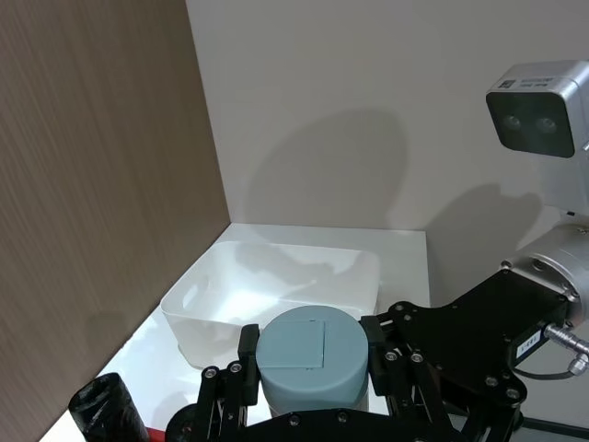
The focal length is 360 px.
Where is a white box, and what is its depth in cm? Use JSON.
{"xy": [240, 284], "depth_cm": 68.7}
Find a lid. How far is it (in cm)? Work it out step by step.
Location: (311, 352)
Edge pixels: (257, 362), (367, 353)
Apparent size = sqrt((367 - 257)**2 + (362 - 353)**2) = 110 px
Real size ~ 5.0 cm
Distance from the camera = focal length * real size / apparent size = 360 * 5.0 / 110 = 16.4 cm
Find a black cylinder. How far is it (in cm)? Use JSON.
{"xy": [103, 410], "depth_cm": 32.4}
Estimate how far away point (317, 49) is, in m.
0.72
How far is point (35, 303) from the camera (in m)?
0.46
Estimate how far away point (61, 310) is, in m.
0.50
